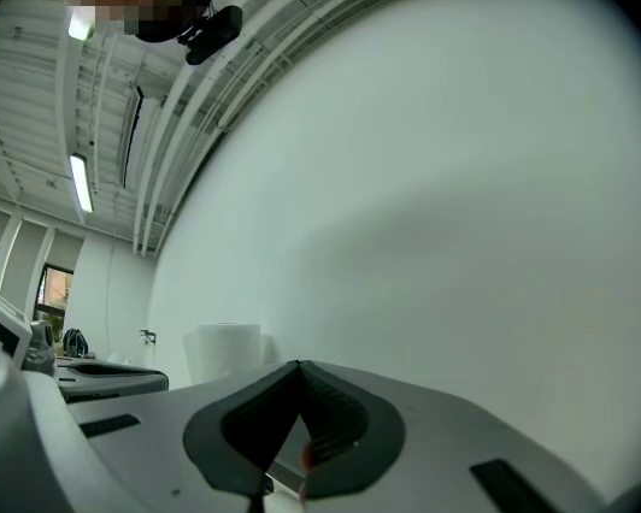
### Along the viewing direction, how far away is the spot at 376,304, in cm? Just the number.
20.0

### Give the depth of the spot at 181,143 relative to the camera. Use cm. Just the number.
127.6

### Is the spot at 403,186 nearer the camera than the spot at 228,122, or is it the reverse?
spot at 403,186

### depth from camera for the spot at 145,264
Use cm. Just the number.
284.4

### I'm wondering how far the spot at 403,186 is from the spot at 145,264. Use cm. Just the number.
464.1

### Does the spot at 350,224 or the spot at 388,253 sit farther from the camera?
spot at 350,224

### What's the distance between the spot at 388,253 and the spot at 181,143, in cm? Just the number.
203.7

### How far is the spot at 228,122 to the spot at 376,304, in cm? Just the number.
173.7

